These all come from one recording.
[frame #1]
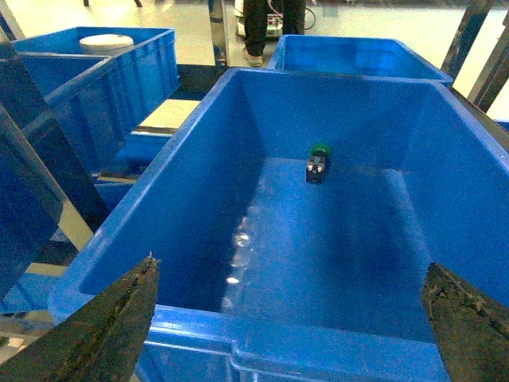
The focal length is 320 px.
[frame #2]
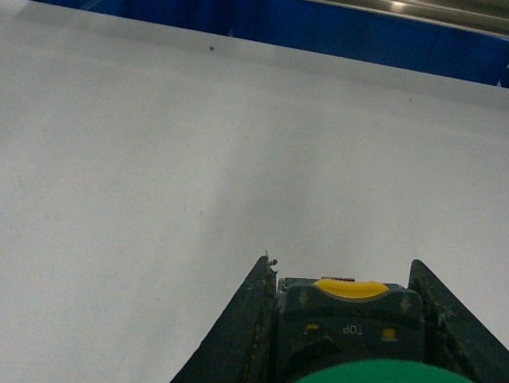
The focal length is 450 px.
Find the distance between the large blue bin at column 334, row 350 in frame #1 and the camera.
It's about 16.2 cm away.
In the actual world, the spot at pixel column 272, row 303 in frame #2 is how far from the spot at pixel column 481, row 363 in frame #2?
Around 3.7 cm.
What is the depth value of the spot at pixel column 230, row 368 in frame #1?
It's 18.3 cm away.
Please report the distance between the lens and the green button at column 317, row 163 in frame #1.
Maybe 56.9 cm.
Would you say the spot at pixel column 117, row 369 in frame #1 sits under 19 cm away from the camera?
Yes.
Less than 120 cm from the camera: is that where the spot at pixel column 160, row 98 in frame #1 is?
Yes.
